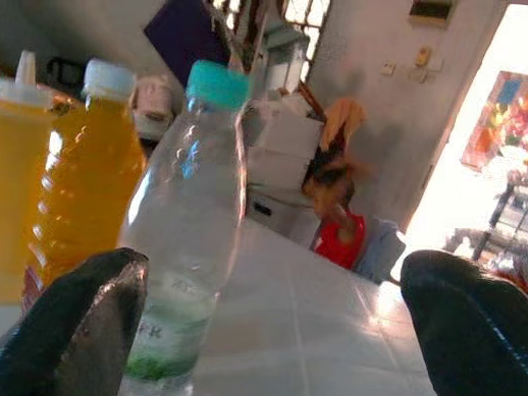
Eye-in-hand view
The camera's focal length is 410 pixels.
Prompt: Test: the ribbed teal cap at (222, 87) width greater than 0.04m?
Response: no

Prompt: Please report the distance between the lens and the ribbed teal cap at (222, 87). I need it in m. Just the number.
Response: 0.192

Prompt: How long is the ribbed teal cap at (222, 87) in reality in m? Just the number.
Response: 0.029

